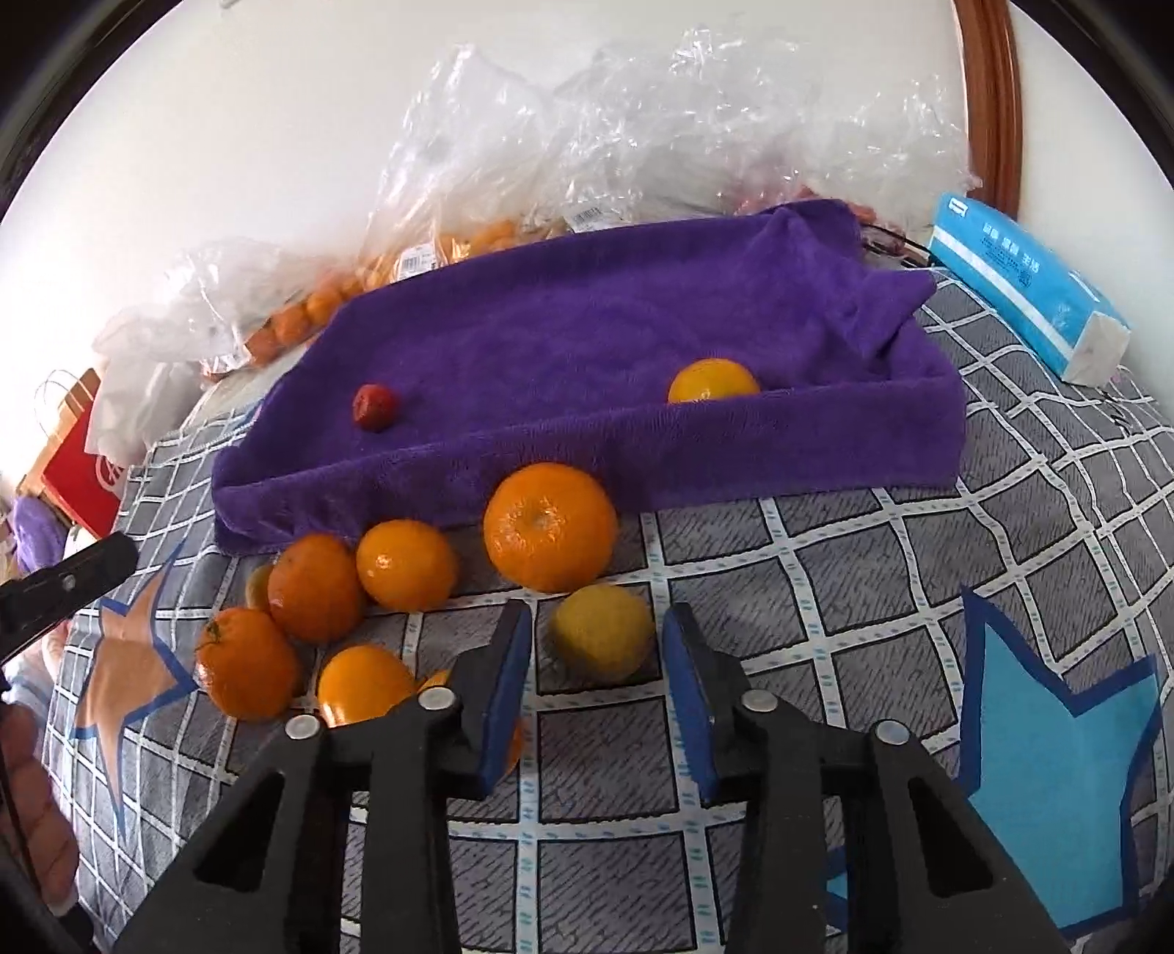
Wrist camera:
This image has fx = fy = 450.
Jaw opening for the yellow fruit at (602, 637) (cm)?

2.7 centimetres

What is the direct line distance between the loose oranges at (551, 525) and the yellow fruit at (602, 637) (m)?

Approximately 0.035 metres.

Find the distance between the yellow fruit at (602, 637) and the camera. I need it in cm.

Roughly 10.9 centimetres.

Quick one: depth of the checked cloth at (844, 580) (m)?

Roughly 0.122 metres.

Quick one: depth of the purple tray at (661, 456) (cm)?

Estimated at 14.1 centimetres.

